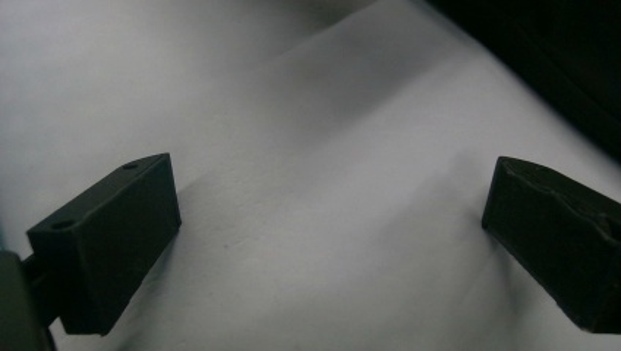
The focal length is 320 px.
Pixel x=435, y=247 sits 3.7 in from the camera.
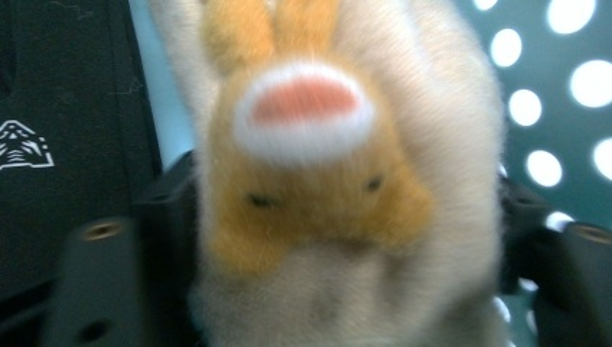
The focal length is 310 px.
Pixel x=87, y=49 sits 3.5 in from the camera.
